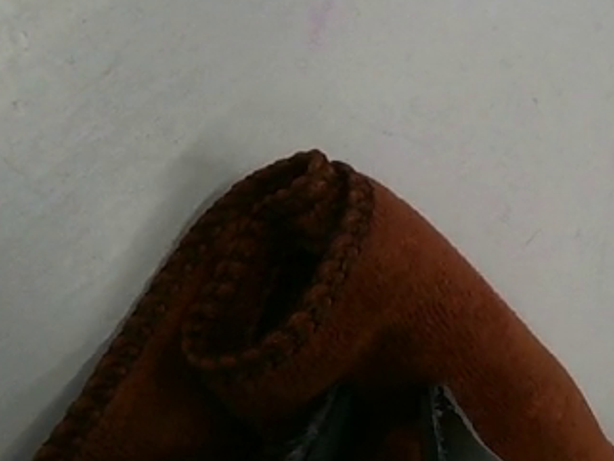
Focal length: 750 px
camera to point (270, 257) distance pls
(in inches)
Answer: It's about 5.6 inches away.
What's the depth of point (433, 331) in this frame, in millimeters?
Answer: Maybe 141 millimeters.
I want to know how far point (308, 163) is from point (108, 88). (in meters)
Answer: I'd say 0.038 meters.
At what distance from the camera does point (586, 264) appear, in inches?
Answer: Maybe 8.4 inches.
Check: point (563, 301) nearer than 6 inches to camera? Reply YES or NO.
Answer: NO
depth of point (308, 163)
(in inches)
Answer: 5.7 inches.
